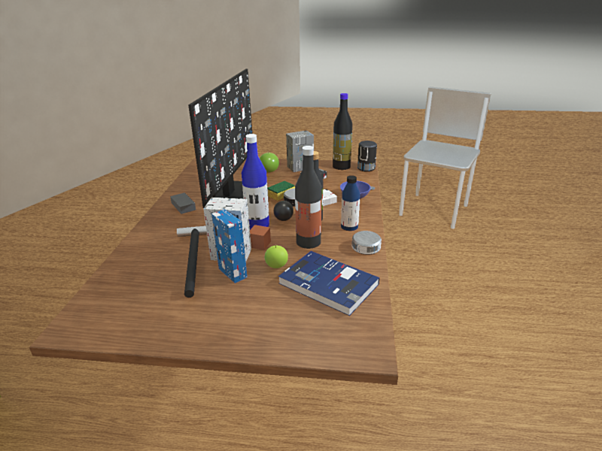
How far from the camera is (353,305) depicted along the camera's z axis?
1054 mm

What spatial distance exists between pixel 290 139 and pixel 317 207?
59.3 centimetres

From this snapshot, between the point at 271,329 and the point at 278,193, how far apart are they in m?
0.66

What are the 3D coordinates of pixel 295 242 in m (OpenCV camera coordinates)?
(-0.017, 0.052, 1.337)

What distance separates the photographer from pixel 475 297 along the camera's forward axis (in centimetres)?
242.8

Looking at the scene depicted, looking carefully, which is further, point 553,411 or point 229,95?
point 553,411

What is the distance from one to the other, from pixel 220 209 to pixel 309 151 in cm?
28.5

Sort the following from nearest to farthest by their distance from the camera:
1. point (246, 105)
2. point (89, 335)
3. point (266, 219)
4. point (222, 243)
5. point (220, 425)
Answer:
point (89, 335) < point (222, 243) < point (266, 219) < point (246, 105) < point (220, 425)

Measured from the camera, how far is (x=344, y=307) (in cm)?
105.0

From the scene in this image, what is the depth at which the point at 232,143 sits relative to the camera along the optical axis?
1551 millimetres

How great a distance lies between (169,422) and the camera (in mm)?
1780

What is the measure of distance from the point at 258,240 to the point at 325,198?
354 mm

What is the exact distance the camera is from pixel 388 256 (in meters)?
2.78

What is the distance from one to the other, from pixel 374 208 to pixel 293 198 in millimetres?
281

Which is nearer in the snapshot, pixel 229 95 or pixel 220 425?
pixel 229 95

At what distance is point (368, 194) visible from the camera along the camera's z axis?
5.304 ft

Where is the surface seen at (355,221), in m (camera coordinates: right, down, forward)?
(0.171, -0.013, 1.378)

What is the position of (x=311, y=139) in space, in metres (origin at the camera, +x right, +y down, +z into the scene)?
(0.041, -0.346, 1.765)

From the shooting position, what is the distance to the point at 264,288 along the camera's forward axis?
3.758ft

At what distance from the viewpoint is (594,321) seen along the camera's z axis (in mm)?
2251

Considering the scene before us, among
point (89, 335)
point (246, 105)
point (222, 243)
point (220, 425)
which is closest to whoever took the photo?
point (89, 335)

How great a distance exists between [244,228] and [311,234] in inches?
7.83
